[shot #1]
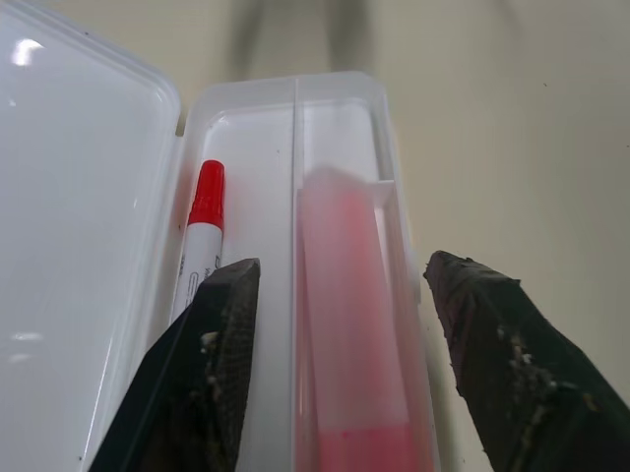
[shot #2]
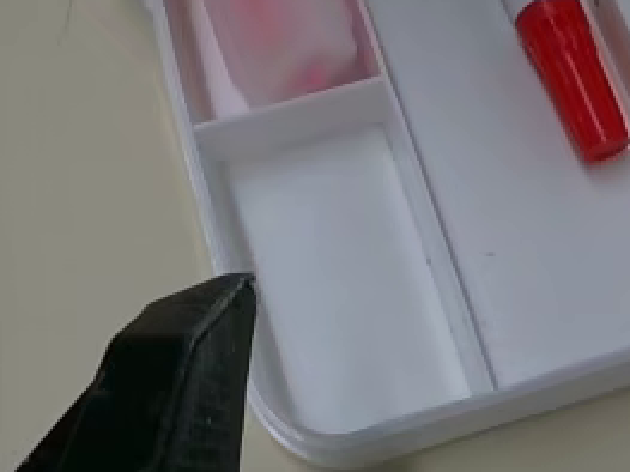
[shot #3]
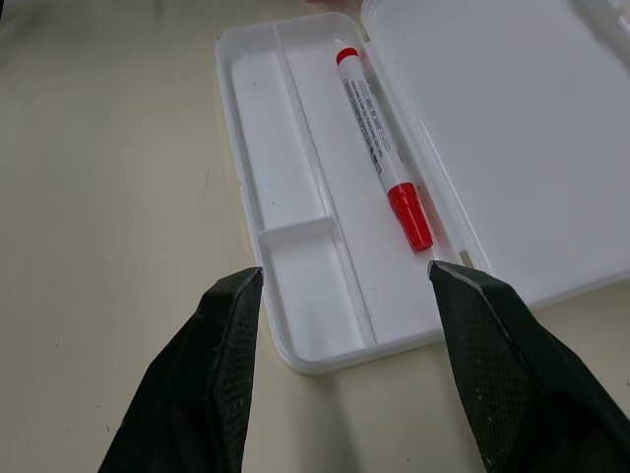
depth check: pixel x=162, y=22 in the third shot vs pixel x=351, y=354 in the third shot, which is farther pixel x=162, y=22 in the third shot
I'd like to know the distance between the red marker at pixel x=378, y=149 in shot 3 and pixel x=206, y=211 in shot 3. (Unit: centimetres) 9.1 centimeters
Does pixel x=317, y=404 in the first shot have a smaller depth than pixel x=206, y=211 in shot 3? yes
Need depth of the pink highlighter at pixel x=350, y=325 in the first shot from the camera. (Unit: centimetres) 11.6 centimeters
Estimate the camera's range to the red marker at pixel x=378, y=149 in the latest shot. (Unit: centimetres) 19.4 centimeters
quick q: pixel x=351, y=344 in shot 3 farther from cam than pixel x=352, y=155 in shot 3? no
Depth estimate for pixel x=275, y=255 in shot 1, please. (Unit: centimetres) 14.0 centimeters
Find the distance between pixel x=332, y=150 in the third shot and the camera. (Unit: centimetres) 20.4 centimeters
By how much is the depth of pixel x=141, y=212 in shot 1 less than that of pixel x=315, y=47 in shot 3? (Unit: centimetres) 9.0 centimeters
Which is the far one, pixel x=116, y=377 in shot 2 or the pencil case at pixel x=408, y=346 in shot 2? the pencil case at pixel x=408, y=346 in shot 2
